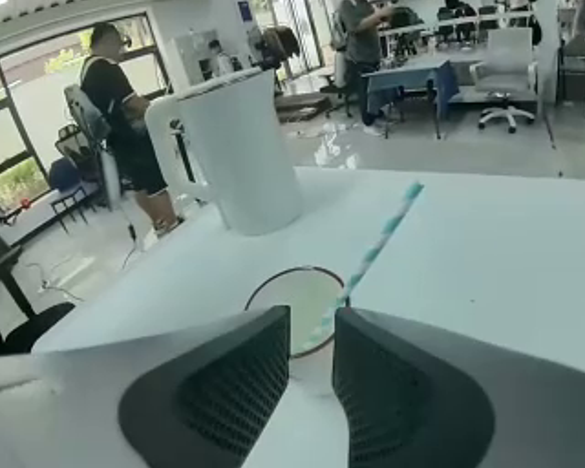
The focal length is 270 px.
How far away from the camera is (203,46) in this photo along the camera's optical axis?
4.103 meters

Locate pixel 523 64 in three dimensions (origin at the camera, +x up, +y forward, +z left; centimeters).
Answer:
(139.9, 164.4, -203.9)

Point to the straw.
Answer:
[386,233]

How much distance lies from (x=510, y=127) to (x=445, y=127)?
2.071 feet

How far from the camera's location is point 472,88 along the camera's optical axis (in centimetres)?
230.5

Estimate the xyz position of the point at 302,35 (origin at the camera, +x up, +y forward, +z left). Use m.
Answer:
(3.900, 4.580, -0.143)

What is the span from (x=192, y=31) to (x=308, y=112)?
265.7 centimetres

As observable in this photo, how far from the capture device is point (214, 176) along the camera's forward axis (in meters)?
0.407

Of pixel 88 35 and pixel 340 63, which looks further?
pixel 88 35

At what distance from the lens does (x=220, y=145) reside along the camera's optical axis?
36.9 cm

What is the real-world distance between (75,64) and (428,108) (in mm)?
5293

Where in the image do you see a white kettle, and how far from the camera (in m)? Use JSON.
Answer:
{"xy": [234, 154], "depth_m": 0.375}

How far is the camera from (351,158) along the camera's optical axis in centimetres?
240.3

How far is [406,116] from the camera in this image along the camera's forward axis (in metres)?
2.784

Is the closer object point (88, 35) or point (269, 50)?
point (88, 35)

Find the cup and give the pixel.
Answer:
[293, 302]

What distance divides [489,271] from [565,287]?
86 millimetres

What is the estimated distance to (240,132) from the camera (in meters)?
0.359

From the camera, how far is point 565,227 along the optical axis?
0.261 metres

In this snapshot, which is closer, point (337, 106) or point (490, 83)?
point (490, 83)
